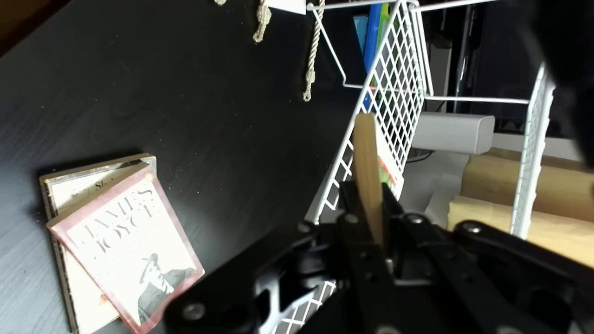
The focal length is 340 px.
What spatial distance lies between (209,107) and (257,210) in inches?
8.41

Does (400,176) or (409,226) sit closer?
(409,226)

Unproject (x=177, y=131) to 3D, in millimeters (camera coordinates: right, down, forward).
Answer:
(-155, -47, 430)

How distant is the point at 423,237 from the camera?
0.112 meters

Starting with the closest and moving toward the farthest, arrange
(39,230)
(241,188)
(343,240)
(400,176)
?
(343,240) < (39,230) < (241,188) < (400,176)

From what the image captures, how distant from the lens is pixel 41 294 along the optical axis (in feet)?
1.085

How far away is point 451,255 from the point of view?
0.319 feet

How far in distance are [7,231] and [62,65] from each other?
6.13 inches

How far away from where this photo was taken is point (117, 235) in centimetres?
35.5

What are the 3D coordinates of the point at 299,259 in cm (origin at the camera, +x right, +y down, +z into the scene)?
(0.0, 3.0, 11.4)

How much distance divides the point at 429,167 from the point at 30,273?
120.4 centimetres

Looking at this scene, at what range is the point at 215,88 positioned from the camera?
470mm

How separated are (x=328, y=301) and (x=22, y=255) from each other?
346 mm

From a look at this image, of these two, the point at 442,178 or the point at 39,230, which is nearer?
the point at 39,230

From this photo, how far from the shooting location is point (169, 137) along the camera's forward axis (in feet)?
1.382

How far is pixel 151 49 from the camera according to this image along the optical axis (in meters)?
0.383

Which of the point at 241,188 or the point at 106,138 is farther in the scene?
the point at 241,188

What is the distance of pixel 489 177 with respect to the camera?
783 mm

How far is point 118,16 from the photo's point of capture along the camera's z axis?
0.348 meters

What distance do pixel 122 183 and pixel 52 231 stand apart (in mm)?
73

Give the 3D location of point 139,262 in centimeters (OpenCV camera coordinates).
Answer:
(-17.9, 10.5, 38.2)

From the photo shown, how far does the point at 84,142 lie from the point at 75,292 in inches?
5.99

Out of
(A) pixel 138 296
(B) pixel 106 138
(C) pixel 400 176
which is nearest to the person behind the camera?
(B) pixel 106 138
